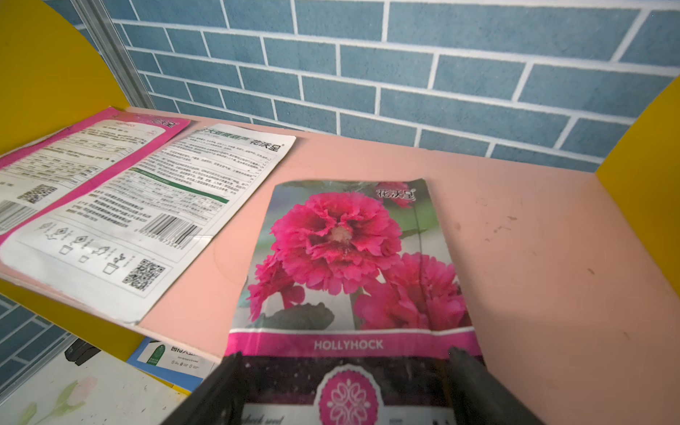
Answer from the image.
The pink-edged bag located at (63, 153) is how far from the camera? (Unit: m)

0.221

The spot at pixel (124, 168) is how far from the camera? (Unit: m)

0.205

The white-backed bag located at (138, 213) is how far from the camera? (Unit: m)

0.168

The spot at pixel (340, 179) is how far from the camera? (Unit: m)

0.190

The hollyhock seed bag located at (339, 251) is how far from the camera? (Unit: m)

0.128

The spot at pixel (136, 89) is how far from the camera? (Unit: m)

0.550

